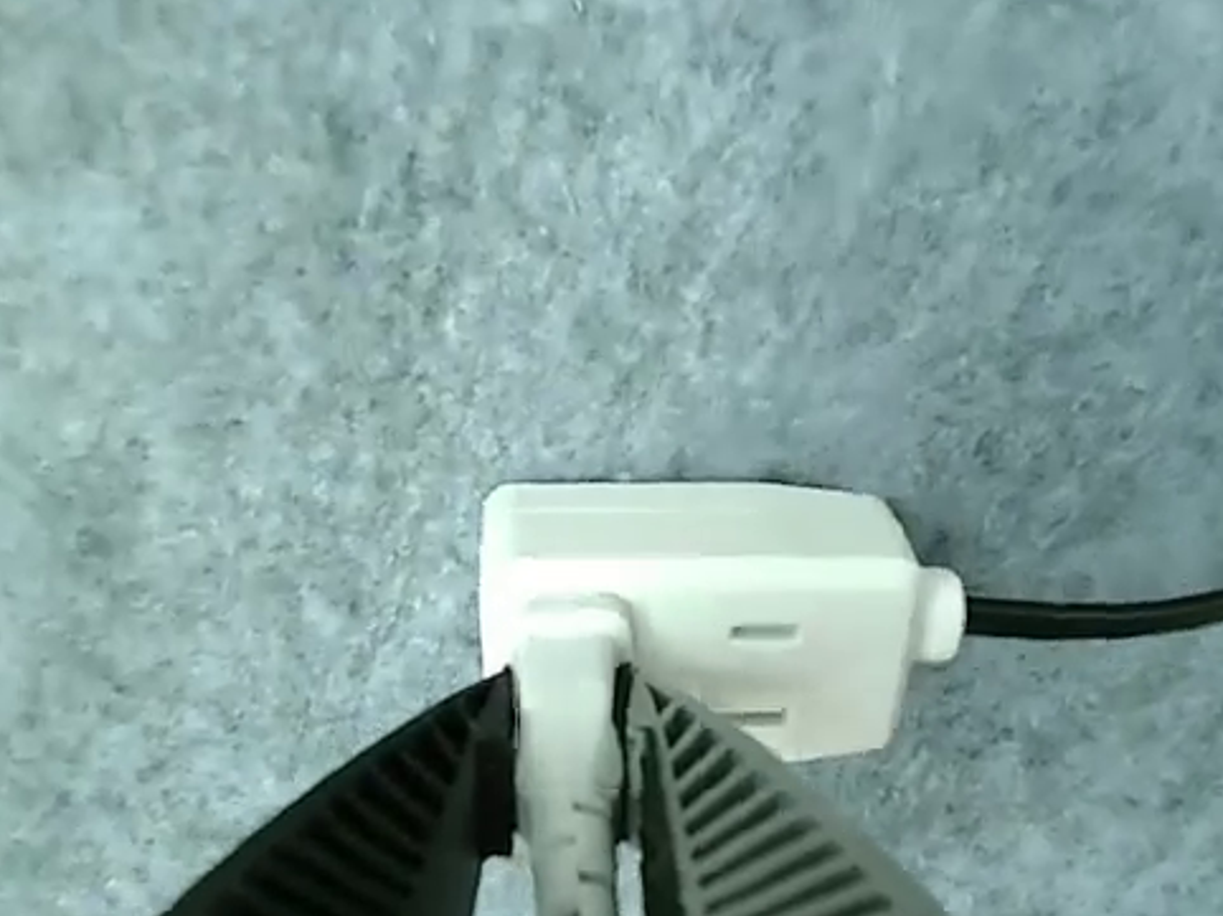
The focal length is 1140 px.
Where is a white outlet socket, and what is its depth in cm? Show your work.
Pixel: (759, 610)
Edges: (481, 599), (961, 636)
Apparent span = sqrt((961 - 481)^2 + (636 - 599)^2) = 481 px
Real span: about 5.3 cm
Depth = focal length * real span / apparent span = 1140 * 5.3 / 481 = 12.6 cm
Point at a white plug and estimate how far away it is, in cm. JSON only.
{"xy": [577, 790], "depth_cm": 11.3}
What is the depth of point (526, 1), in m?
0.09
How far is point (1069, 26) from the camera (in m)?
0.10
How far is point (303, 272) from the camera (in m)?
0.10
